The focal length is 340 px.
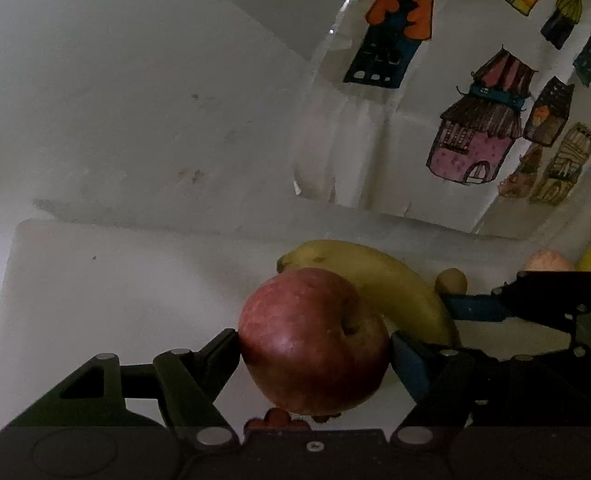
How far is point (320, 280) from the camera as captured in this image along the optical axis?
145 millimetres

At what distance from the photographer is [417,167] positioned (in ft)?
0.755

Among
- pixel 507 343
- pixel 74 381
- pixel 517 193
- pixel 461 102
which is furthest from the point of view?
pixel 517 193

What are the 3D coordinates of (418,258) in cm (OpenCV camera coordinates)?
(10.7, 1.6, 28.5)

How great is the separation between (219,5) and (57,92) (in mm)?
102

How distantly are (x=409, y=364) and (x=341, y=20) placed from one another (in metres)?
0.173

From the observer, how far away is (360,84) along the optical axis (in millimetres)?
187

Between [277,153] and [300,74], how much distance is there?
52 millimetres

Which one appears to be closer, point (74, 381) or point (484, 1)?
point (74, 381)

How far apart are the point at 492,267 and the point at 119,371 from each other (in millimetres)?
351

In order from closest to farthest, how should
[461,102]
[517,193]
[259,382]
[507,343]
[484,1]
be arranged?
[259,382]
[484,1]
[461,102]
[507,343]
[517,193]

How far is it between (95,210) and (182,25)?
5.13 inches

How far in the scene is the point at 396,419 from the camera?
168mm

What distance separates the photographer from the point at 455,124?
8.44 inches

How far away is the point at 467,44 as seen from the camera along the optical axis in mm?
173

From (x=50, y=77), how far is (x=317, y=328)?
0.632 feet

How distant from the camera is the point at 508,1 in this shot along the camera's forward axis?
14.8 cm

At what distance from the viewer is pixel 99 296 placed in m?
0.165

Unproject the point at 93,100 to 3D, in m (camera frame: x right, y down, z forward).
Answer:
(-0.114, -0.079, 0.157)

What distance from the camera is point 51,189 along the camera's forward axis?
0.185 metres

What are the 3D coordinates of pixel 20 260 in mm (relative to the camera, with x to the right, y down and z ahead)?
(-166, 10, 157)

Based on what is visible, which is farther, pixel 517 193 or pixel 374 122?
pixel 517 193

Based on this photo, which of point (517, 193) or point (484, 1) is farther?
point (517, 193)
